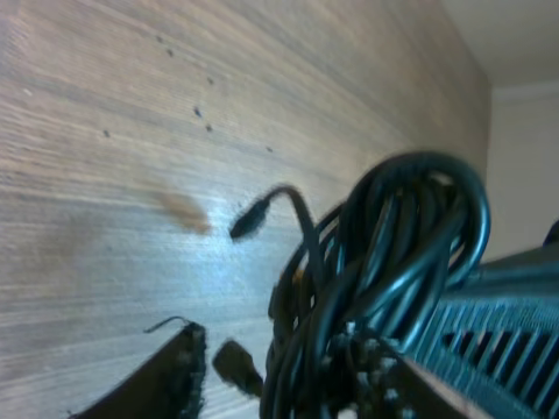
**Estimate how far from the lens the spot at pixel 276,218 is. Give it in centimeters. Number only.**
32.7

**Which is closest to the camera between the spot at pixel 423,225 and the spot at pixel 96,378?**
spot at pixel 423,225

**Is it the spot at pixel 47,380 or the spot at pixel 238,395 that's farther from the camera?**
spot at pixel 238,395

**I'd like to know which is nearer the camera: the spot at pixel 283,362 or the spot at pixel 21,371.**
spot at pixel 283,362

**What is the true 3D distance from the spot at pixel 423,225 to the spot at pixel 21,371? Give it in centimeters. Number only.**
20.4

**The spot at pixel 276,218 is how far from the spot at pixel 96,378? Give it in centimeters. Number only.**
17.6

